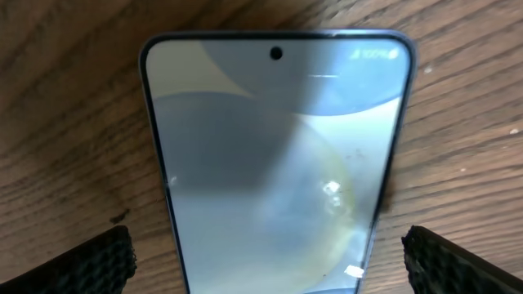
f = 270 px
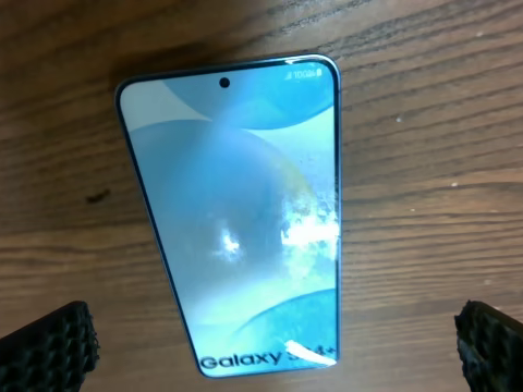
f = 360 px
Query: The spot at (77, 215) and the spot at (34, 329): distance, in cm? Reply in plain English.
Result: Just about 7.8 cm.
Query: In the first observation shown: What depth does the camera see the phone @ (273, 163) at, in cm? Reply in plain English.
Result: The depth is 9.3 cm.
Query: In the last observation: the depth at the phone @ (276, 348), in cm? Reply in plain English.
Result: It's about 17.9 cm away.
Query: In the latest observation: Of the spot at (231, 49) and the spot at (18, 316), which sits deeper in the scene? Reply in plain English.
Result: The spot at (18, 316) lies farther out.
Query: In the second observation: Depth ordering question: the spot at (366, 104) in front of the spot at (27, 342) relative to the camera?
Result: No.
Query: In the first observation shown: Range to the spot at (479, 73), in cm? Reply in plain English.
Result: I'd say 8.0 cm.
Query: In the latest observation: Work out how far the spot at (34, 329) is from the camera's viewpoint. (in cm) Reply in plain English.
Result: 7.5 cm from the camera.
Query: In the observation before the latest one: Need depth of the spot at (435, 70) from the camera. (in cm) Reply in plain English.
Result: It's 8.0 cm away.
